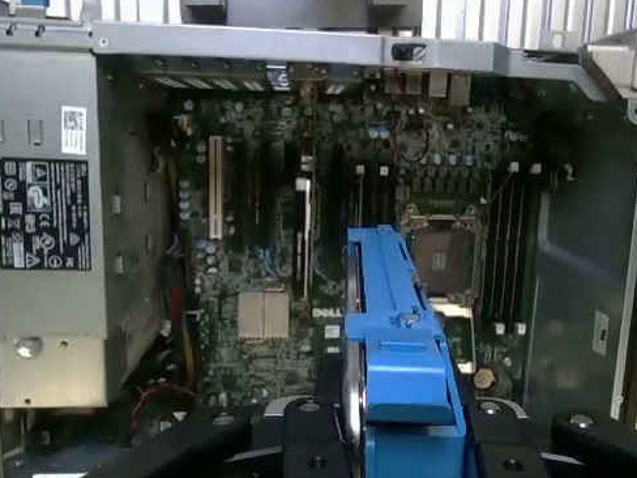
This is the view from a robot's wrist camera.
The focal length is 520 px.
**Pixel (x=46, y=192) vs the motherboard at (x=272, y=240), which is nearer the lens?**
Pixel (x=46, y=192)

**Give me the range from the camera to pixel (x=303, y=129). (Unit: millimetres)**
436 mm

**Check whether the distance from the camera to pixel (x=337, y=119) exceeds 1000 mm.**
No

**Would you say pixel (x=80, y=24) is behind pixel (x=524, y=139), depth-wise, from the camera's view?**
No

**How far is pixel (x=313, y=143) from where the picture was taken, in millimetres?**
373 mm

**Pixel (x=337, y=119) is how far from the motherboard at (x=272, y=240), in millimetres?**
118 mm

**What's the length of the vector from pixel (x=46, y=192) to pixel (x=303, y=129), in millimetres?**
209 mm

